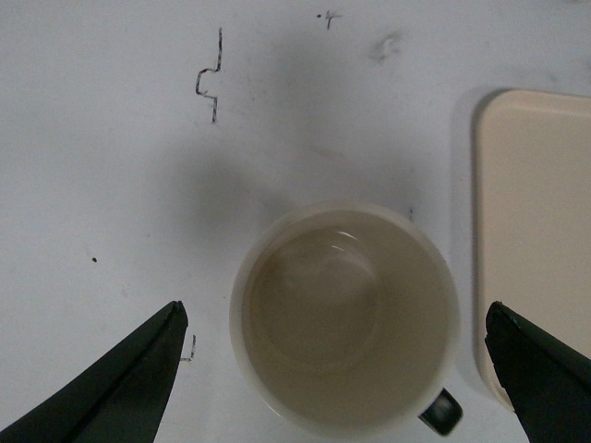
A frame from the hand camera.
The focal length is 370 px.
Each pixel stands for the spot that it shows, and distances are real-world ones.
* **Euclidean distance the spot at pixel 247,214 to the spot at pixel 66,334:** 127 mm
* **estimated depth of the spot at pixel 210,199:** 235 mm
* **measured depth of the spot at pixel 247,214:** 235 mm
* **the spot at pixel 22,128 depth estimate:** 232 mm
